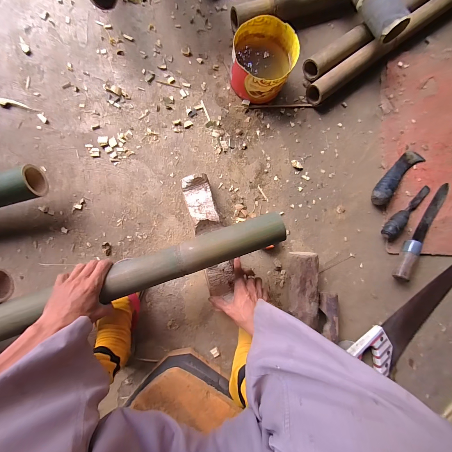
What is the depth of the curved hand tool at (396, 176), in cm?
61.7
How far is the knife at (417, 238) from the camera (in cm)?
61.1
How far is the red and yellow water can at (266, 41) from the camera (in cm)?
57.2
